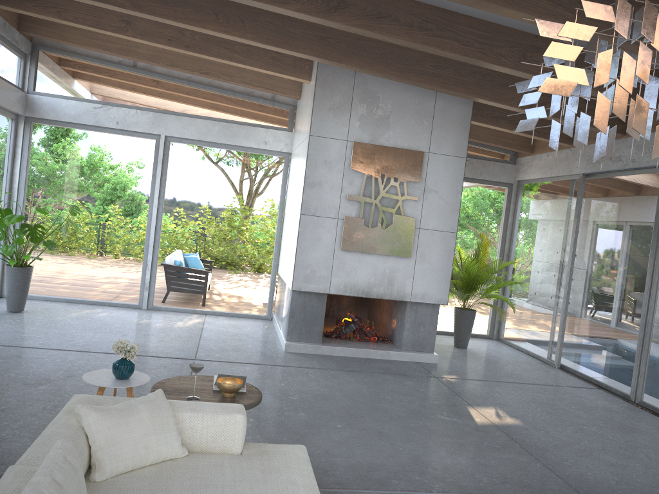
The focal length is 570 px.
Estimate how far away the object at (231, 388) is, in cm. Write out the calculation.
Endpoints: (215, 383), (243, 383)
Real span ~ 18.2 cm
Apparent span = 243 - 215 = 28 px
Distance = focal length * real span / apparent span = 570 * 18.2 / 28 = 370.5 cm
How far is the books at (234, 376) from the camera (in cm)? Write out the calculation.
Endpoints: (213, 382), (246, 383)
Real span ~ 22.8 cm
Apparent span = sqrt((246 - 213)**2 + (383 - 382)**2) = 33 px
Distance = focal length * real span / apparent span = 570 * 22.8 / 33 = 393.8 cm
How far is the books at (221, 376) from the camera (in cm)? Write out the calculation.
Endpoints: (213, 382), (246, 384)
Real span ~ 22.9 cm
Apparent span = sqrt((246 - 213)**2 + (384 - 382)**2) = 33 px
Distance = focal length * real span / apparent span = 570 * 22.9 / 33 = 395.5 cm
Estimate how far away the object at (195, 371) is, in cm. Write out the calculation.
Endpoints: (197, 363), (193, 400)
Real span ~ 23.7 cm
Apparent span = sqrt((197 - 193)**2 + (400 - 363)**2) = 37 px
Distance = focal length * real span / apparent span = 570 * 23.7 / 37 = 365.1 cm
